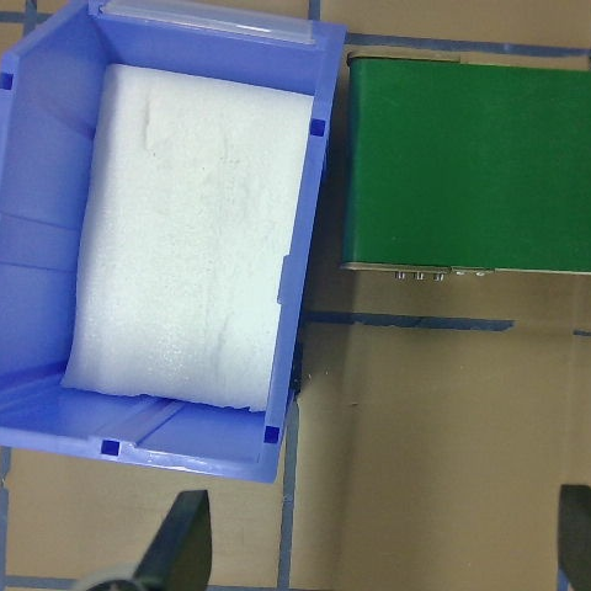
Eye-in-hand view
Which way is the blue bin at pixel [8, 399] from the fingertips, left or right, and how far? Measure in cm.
23.5 to the left
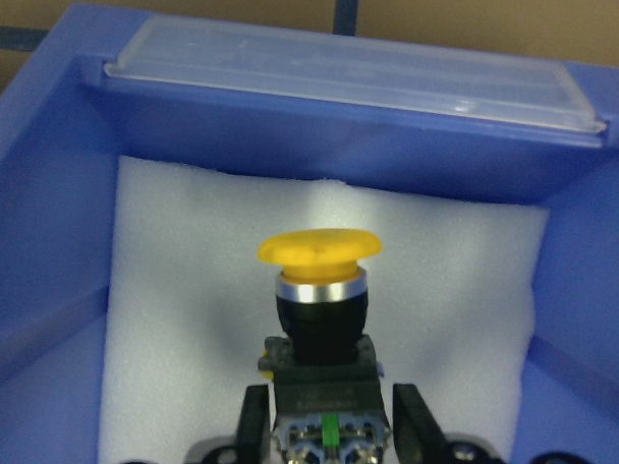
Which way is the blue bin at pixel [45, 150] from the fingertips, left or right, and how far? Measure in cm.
8.2 to the left
